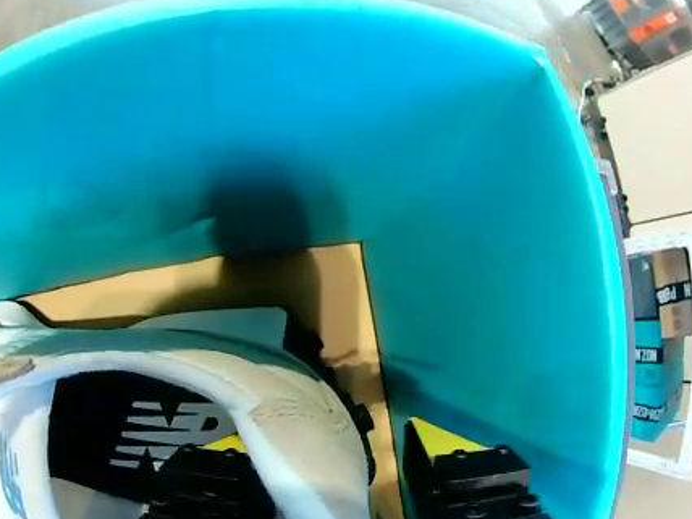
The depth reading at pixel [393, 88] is 0.07 metres.
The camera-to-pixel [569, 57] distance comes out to 1.76 metres.
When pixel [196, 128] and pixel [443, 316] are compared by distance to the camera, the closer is pixel [196, 128].
